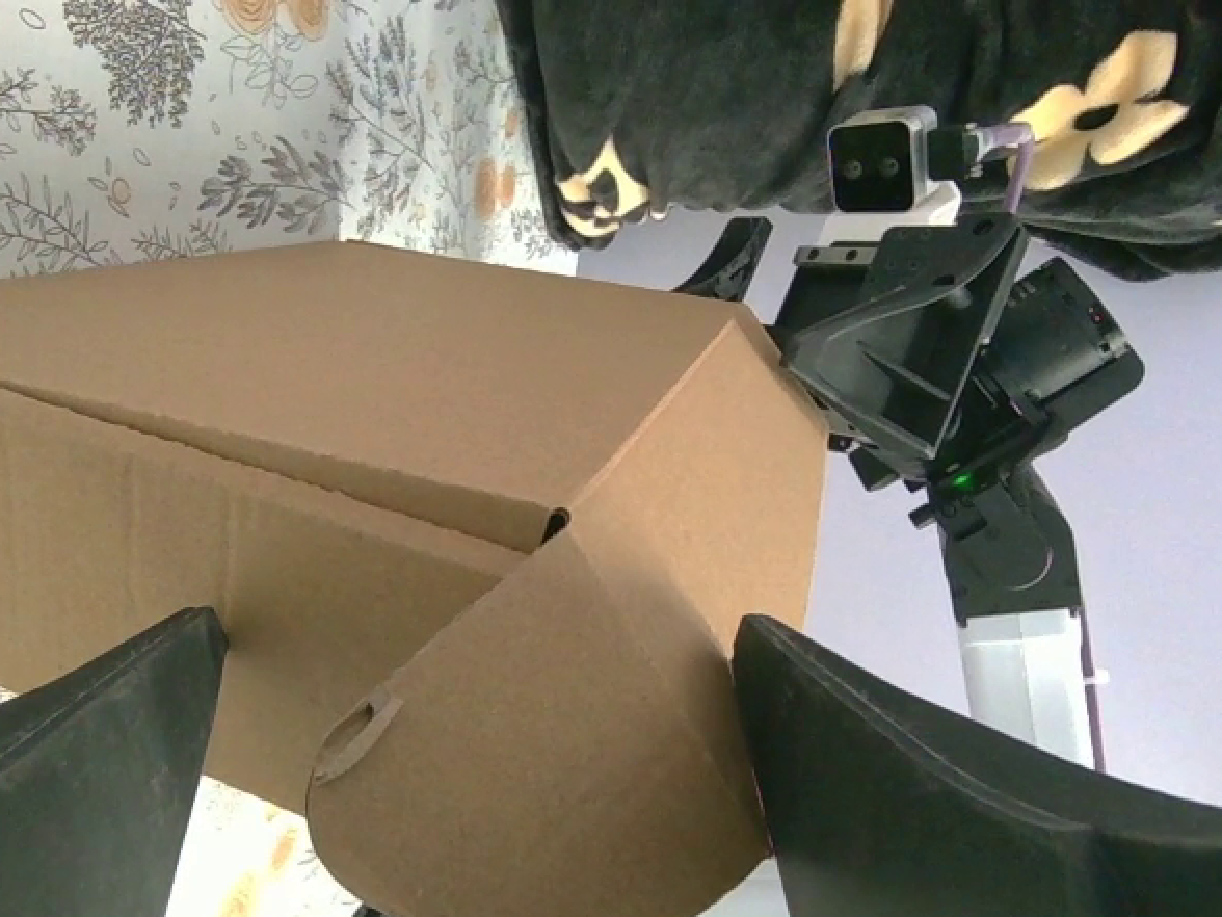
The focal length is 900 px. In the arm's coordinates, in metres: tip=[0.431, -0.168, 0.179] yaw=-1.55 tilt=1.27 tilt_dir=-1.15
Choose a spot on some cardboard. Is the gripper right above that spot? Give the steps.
Cardboard: pixel (466, 466)
Spot straight below the gripper: (479, 620)
Gap right in the image ≈ 0.003 m
Gap up in the image ≈ 0.027 m
Image right, in the arm's axes = (cos(yaw), sin(yaw)) = (cos(-1.55), sin(-1.55)) = (0.021, -1.000)
Image up, in the arm's axes = (-sin(yaw), cos(yaw)) = (1.000, 0.021)
Move = gap right · image right + gap up · image up = 0.003 · (0.021, -1.000) + 0.027 · (1.000, 0.021) = (0.027, -0.002) m
New position = tip + move = (0.431, -0.168) + (0.027, -0.002) = (0.458, -0.170) m
Distance to move = √(0.027² + (-0.002)²) = 0.027 m
Lined up (within 0.02 m)? 0.027 ≥ 0.02, so no
